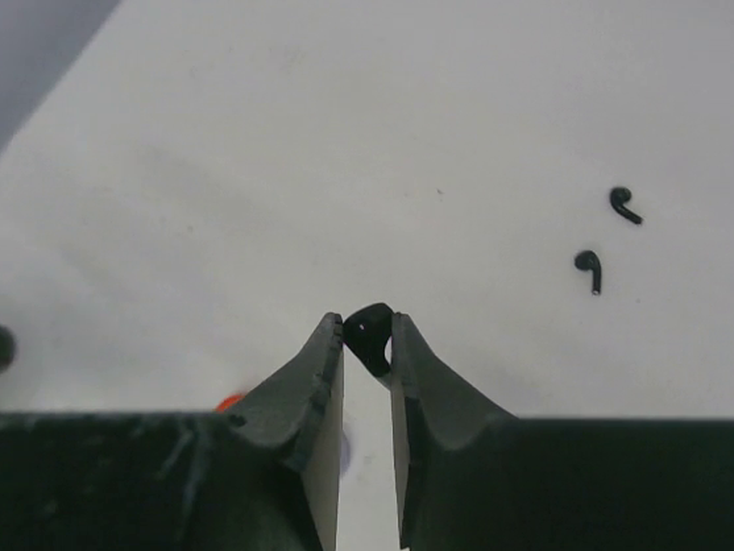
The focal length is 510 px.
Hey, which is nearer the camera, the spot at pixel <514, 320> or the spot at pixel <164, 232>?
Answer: The spot at pixel <514, 320>, by the look of it.
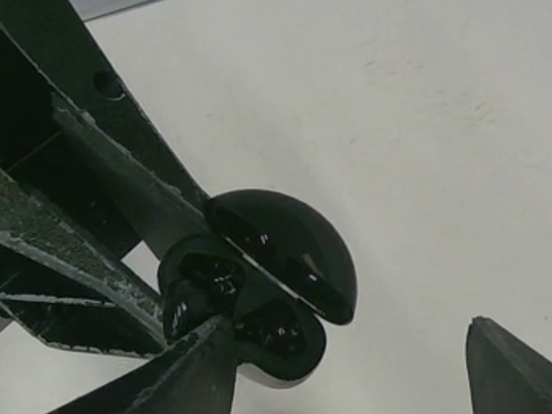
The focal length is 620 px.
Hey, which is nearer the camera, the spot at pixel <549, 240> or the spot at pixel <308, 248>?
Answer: The spot at pixel <308, 248>, by the look of it.
